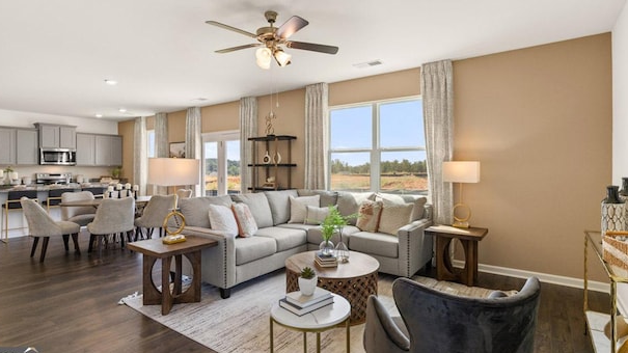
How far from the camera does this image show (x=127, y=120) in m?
9.37

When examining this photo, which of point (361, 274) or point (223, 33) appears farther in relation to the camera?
point (223, 33)

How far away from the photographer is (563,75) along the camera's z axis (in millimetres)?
3641

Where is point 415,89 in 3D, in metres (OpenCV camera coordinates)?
(1.42, -1.21, 4.67)

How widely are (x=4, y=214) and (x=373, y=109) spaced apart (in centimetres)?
676

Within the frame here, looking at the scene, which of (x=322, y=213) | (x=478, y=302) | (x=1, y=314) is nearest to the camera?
(x=478, y=302)

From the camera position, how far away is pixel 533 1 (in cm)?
281

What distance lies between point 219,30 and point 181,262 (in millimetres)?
2366

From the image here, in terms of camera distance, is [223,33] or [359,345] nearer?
[359,345]

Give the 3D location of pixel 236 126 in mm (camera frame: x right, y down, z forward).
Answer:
(-1601, -1034, 6904)

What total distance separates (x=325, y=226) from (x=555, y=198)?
8.99ft

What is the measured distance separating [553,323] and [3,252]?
706cm

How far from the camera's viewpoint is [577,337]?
2.52 meters

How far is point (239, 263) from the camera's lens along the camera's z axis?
342 centimetres

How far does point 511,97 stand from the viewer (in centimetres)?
394

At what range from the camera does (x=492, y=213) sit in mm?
4098

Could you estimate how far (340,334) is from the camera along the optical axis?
2568mm

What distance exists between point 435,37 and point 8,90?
7.00 m

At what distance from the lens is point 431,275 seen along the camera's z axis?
401 centimetres

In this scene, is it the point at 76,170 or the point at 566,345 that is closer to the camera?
the point at 566,345

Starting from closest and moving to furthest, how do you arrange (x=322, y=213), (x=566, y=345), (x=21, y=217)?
(x=566, y=345) → (x=322, y=213) → (x=21, y=217)

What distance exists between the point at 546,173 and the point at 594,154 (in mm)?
464

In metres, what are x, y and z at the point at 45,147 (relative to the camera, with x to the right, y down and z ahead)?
(-6.43, -0.68, 8.07)
